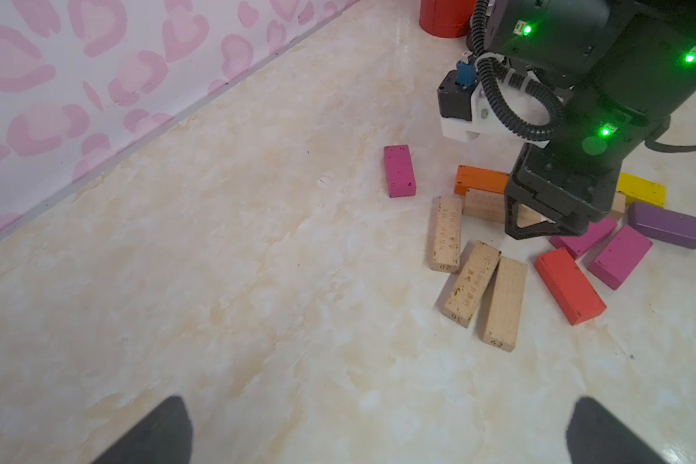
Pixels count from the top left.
To drag the yellow block @ (643,188) away from the lone magenta block @ (399,171), should I pull it leftward in the picture?
A) yes
B) no
Answer: B) no
If the purple block @ (667,224) drifted to the right in the image, would it gain clearance from the lone magenta block @ (399,171)?
A) yes
B) no
Answer: A) yes
